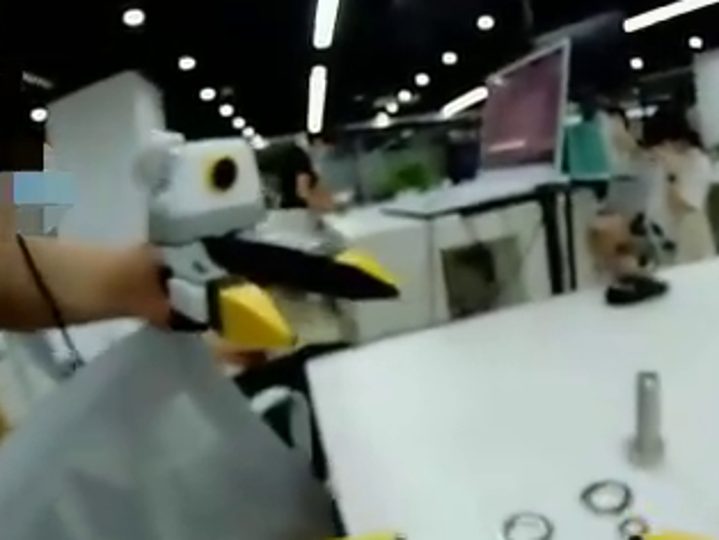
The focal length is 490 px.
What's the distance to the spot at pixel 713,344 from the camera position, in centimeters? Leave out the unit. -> 42.3
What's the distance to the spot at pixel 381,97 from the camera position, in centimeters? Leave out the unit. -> 523.6
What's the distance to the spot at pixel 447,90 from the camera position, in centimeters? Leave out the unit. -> 499.9
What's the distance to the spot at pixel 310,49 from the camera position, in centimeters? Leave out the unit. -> 486.8
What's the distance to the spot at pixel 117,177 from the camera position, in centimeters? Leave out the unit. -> 402.7
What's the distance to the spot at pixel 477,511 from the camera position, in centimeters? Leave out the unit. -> 28.3
